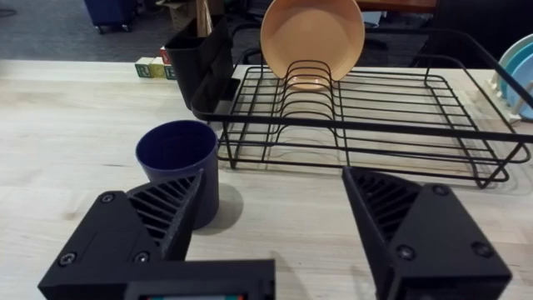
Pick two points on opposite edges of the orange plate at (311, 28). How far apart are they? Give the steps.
Physical size: about 17.3 cm
Edge pixels: (261, 44), (362, 44)
Size in the image = 362 - 261 = 101 px
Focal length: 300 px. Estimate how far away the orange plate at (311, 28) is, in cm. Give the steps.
Depth = focal length * physical size / size in the image = 300 * 17.3 / 101 = 51.4 cm
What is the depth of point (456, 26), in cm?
110.7
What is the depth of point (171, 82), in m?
0.60
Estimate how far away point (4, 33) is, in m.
3.30
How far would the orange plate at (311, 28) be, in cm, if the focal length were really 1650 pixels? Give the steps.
Depth = focal length * physical size / size in the image = 1650 * 17.3 / 101 = 282.6 cm
